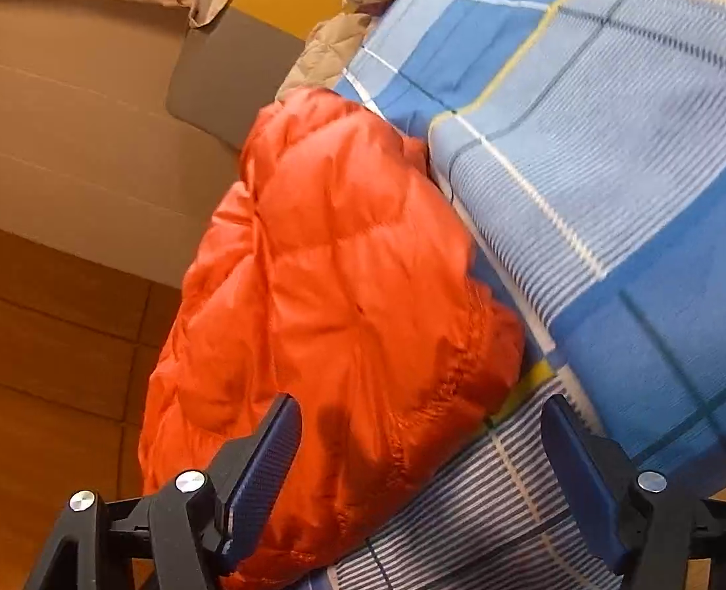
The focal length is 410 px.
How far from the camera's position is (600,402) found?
3.98 inches

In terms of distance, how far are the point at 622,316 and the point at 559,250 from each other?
0.113 ft

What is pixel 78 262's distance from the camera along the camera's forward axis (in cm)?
165.2

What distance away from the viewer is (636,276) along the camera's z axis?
0.10 m

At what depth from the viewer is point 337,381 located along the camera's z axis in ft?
0.50

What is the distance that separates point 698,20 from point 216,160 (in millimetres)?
1659

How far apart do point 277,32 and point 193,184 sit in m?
0.82

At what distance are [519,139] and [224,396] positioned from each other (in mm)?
178

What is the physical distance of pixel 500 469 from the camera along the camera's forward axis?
0.430ft

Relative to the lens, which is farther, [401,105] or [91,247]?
[91,247]

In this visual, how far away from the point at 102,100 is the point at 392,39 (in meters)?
1.47

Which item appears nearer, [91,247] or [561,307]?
[561,307]

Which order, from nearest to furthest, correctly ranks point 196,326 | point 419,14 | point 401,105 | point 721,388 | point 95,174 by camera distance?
1. point 721,388
2. point 196,326
3. point 401,105
4. point 419,14
5. point 95,174

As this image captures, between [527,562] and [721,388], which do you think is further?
[527,562]

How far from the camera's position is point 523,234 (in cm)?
14.1

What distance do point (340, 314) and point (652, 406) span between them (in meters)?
0.11

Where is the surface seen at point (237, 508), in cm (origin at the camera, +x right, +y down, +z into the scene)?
(-2.8, 4.5, 7.5)

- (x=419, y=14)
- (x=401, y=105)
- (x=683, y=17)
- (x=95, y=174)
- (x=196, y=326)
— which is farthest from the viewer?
(x=95, y=174)

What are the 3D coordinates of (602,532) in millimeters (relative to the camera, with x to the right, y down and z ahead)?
(46, 48, 60)

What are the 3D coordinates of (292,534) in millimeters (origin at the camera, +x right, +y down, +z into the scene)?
(-38, 113, 168)

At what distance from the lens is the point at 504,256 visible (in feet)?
0.48

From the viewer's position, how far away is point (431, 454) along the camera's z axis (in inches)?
5.40

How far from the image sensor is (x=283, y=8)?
91.4cm
